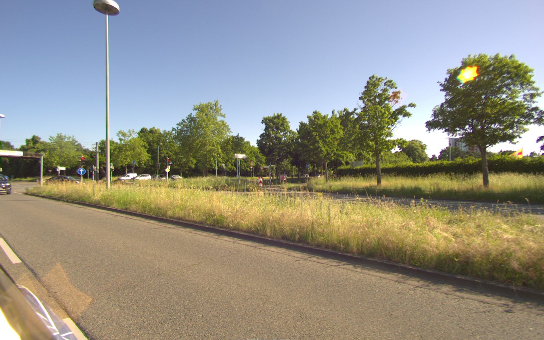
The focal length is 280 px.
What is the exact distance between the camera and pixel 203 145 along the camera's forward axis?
4578cm

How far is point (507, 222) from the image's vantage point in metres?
5.62

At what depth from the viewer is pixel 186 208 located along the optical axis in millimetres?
8944

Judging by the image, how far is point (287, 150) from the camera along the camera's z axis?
47577 millimetres

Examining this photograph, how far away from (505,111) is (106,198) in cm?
2507

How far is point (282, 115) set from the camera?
158ft

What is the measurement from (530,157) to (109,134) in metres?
38.9

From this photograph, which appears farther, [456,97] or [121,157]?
[121,157]

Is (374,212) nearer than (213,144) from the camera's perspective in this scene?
Yes

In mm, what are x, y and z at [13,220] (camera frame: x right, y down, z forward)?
(-8165, 1617, 9089)

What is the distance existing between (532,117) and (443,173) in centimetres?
1489

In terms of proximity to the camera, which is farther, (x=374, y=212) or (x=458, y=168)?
(x=458, y=168)

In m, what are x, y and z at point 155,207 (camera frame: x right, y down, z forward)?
(-4.06, 1.35, 10.24)

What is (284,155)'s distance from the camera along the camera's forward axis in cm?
4944

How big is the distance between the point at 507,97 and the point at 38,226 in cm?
2821

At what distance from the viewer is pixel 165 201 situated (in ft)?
33.3

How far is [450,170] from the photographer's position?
33385 millimetres

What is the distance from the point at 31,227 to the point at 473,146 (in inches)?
1066

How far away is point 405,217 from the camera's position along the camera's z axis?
7037mm

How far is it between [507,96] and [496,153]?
13.3m

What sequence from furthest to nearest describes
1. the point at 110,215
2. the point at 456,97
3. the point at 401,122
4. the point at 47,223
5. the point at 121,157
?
the point at 121,157
the point at 401,122
the point at 456,97
the point at 110,215
the point at 47,223

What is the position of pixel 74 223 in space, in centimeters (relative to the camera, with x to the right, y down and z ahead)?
(-591, 161, 864)

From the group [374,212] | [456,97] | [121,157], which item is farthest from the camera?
[121,157]
